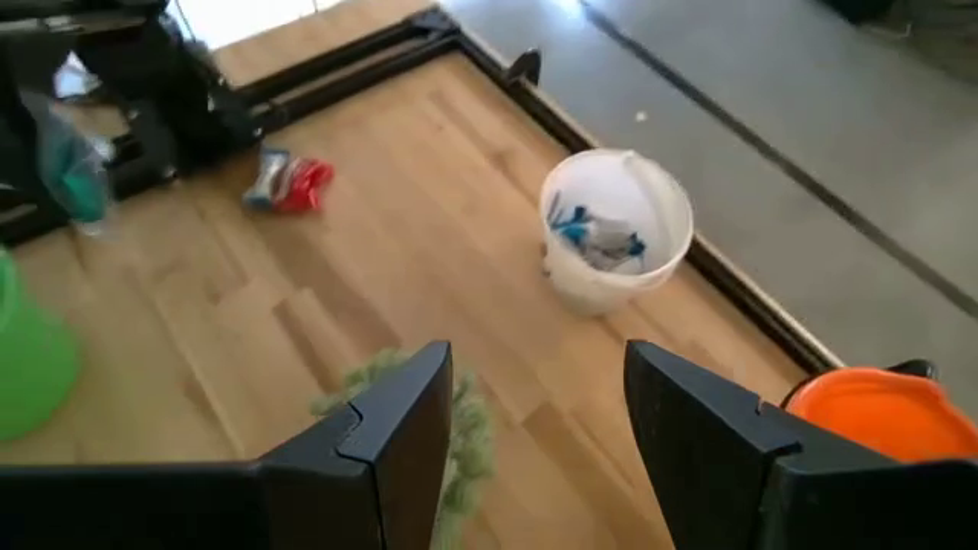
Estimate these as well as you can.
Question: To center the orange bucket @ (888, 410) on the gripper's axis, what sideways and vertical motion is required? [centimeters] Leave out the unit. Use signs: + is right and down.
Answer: 31.1, 19.2

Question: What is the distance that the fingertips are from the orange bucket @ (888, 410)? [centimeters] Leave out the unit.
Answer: 44.0

